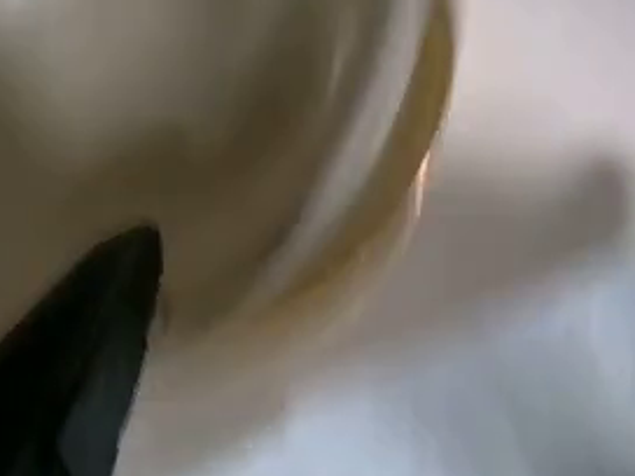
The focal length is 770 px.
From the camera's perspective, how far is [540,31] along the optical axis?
19.1 centimetres

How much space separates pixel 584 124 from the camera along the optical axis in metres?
0.188

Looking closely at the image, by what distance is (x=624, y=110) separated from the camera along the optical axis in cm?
18.5

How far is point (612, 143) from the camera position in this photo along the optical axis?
0.185 metres

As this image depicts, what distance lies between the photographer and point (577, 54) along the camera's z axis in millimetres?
189

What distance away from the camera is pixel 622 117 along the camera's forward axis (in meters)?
0.185
